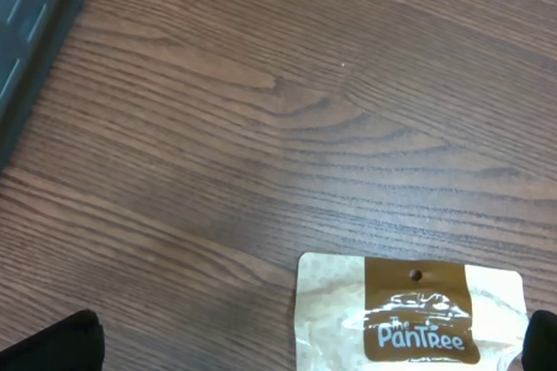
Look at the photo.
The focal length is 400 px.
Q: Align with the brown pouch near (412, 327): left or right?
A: Looks like right.
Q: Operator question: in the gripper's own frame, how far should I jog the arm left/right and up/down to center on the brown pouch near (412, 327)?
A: It's 6.6 centimeters to the right and 11.1 centimeters down.
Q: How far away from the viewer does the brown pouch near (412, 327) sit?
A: 24.6 centimeters.
